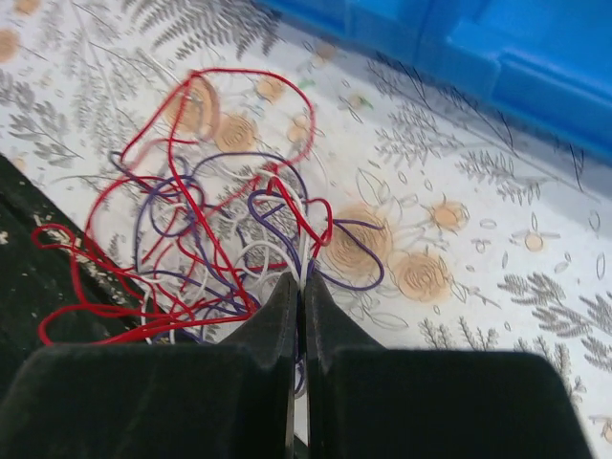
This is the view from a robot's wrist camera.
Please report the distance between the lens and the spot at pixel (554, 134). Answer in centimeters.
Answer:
19.3
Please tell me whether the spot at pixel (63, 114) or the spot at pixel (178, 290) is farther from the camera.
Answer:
spot at pixel (63, 114)
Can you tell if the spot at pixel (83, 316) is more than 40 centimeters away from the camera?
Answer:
No
